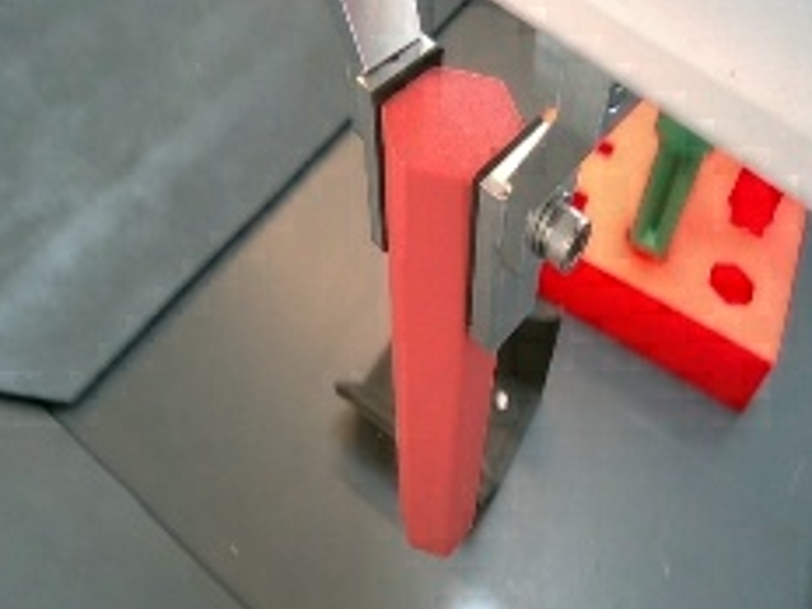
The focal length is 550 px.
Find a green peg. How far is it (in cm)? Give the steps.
Pixel: (680, 152)
Edge pixels: (647, 182), (688, 192)
Span in the image = sqrt((688 - 647)^2 + (192 - 182)^2) = 42 px
True span ≈ 2.9 cm
Distance = focal length * true span / span in the image = 550 * 2.9 / 42 = 38.0 cm
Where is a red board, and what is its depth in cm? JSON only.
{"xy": [712, 313], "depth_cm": 40.3}
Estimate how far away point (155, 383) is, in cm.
42.3
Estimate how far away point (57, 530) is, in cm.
31.6
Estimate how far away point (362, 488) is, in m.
0.388
